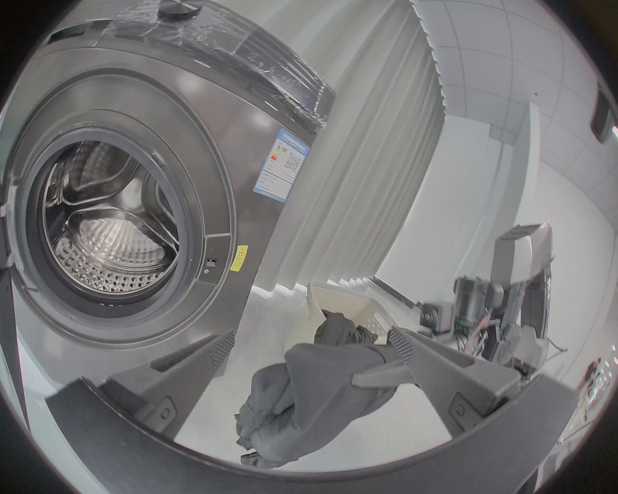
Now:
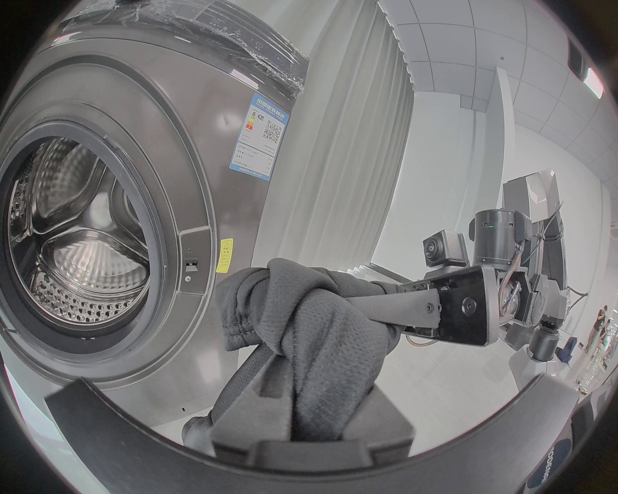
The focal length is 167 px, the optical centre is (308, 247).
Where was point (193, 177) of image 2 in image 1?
[223, 195]
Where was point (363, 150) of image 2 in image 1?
[384, 168]
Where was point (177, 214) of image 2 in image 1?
[206, 221]
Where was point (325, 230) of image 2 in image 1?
[334, 239]
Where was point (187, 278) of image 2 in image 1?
[206, 271]
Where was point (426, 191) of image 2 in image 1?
[441, 215]
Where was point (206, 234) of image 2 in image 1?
[227, 239]
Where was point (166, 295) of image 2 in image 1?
[186, 282]
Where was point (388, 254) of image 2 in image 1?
[393, 272]
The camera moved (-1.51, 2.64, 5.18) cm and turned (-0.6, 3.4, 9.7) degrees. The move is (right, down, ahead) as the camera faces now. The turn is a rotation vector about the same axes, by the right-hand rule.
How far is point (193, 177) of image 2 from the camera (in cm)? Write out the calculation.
Match in image 1: (223, 195)
Lens distortion: too large to triangulate
Estimated depth ~ 16.4 cm
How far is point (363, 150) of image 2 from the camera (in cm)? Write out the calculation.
Match in image 1: (384, 168)
Lens distortion: too large to triangulate
Estimated depth ~ 116.9 cm
